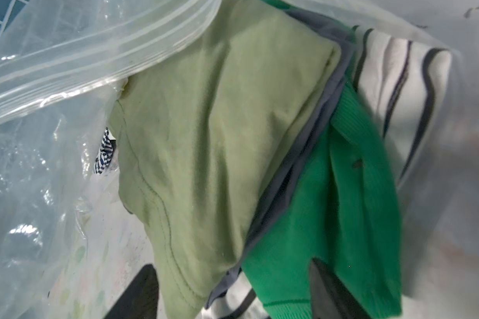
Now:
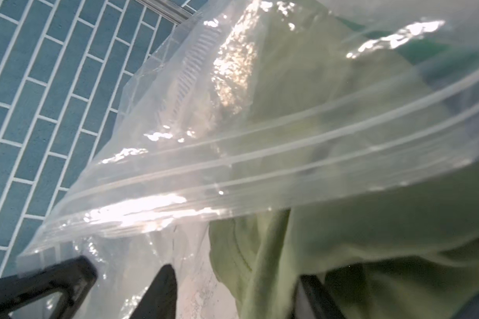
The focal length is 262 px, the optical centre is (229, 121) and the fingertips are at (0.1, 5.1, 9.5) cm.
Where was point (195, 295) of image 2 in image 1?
[124, 266]
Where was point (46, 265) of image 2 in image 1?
out of view
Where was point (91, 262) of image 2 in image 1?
out of view
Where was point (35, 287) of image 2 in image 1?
out of view
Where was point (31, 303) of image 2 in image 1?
out of view
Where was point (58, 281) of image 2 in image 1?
out of view
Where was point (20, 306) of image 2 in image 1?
out of view
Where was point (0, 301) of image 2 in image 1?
out of view
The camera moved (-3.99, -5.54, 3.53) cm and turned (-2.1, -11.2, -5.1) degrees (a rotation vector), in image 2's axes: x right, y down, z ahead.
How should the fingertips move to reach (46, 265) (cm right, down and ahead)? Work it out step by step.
In image 1: out of view, so can't triangulate
Depth ≈ 13.9 cm
Right of the camera ≈ -9.8 cm
Down from the camera ≈ 7.1 cm
Offset = (right, down, depth) - fingertips = (-9.8, 7.1, 13.9) - (0.1, 5.1, 9.5) = (-9.9, 2.0, 4.4) cm
Is that point where the fingertips would close? no
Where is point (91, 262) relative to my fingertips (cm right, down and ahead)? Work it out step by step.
In image 1: out of view, so can't triangulate
Depth ≈ 14.5 cm
Right of the camera ≈ -7.7 cm
Down from the camera ≈ 7.3 cm
Offset = (right, down, depth) - fingertips = (-7.7, 7.3, 14.5) - (0.1, 5.1, 9.5) = (-7.8, 2.2, 5.0) cm
Is that point where the fingertips would close? no
